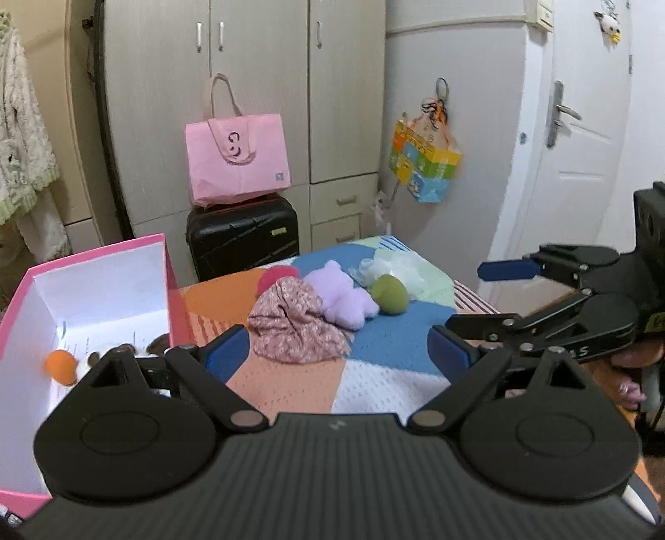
[request] How far does the floral pink cloth at (293, 328) lie from the point of view of this shot? Measure in inches.
[reply] ~12.5 in
[request] is the green ball at (390, 294) further away than 33 in from cam
[reply] No
[request] Need to know the nearer one: point (185, 354) or the pink box at (94, 258).
[reply] Point (185, 354)
[request] am i right that the lilac plush at (343, 297) is further from camera than point (109, 208)
[reply] No
[request] From where the camera stands, is the patchwork-covered counter at (387, 374) or point (589, 236) closer?
[reply] The patchwork-covered counter at (387, 374)
